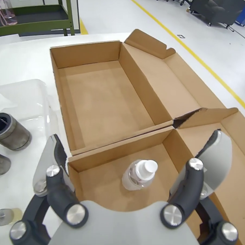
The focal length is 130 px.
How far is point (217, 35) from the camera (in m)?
2.232
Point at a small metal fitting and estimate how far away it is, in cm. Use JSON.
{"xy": [2, 216], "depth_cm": 17.3}
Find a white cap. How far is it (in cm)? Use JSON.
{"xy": [139, 175], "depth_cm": 16.1}
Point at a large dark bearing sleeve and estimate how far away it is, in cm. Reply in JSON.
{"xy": [7, 132], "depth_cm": 21.4}
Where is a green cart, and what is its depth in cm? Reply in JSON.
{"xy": [18, 15], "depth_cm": 87.1}
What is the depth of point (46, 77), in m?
0.374
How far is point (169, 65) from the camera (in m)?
0.495
